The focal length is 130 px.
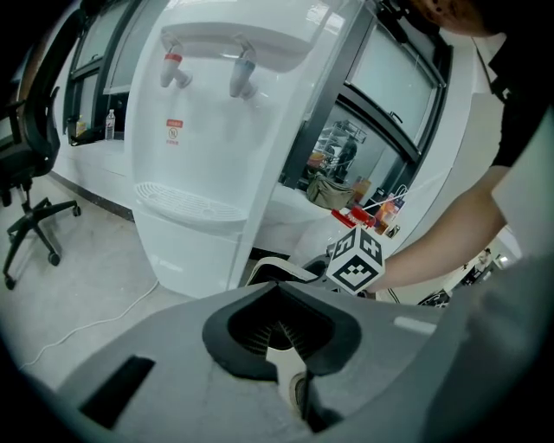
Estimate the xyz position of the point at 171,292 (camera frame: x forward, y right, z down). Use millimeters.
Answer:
(403, -427, 297)

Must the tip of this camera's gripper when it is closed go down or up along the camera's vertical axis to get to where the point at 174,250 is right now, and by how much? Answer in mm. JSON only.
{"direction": "down", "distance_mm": 26}

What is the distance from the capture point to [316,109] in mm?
555

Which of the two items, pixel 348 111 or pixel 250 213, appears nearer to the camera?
pixel 250 213

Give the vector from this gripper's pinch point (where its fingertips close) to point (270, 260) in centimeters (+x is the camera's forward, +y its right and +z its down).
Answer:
(18.1, -2.4, 4.3)

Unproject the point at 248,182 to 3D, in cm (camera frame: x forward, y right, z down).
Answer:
(22.0, -5.1, -6.3)

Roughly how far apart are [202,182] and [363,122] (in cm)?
108.4

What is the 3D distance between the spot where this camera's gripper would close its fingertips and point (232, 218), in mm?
152

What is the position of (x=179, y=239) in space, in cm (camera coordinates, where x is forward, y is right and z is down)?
(25.4, -22.1, 4.6)

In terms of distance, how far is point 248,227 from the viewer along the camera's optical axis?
247 millimetres

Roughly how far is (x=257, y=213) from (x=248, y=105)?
0.177m

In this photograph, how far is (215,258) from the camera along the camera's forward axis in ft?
0.945

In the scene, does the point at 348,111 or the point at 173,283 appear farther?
the point at 348,111

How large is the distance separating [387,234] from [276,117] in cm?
105.6

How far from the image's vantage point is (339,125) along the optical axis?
0.750 m

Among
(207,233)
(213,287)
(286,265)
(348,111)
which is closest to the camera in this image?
(207,233)

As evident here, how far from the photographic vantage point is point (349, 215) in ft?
1.417

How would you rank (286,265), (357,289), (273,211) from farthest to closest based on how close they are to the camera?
(273,211)
(286,265)
(357,289)

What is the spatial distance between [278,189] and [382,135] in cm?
91.3

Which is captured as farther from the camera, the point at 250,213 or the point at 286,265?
the point at 286,265

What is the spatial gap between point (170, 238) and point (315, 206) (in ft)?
2.138

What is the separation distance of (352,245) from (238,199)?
207mm

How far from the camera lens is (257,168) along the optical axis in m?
0.208

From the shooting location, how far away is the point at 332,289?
20.2 centimetres

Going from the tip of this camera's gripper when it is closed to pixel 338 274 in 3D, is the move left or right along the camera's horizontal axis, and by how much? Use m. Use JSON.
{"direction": "right", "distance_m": 0.086}

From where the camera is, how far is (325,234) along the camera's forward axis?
0.455 metres

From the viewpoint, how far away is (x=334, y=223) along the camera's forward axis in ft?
1.340
